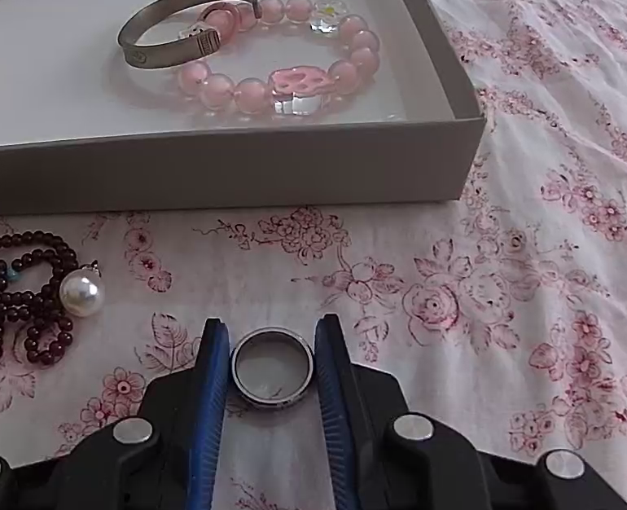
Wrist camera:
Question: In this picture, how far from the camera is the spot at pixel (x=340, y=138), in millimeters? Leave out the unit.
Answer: 129

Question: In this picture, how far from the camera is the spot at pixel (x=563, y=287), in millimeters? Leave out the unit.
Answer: 142

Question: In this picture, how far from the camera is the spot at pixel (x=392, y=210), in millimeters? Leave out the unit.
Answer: 156

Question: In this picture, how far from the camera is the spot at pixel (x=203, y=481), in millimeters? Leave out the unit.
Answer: 75

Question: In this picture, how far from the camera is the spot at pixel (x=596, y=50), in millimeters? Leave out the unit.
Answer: 222

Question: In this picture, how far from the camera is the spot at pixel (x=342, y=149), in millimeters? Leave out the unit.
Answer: 133

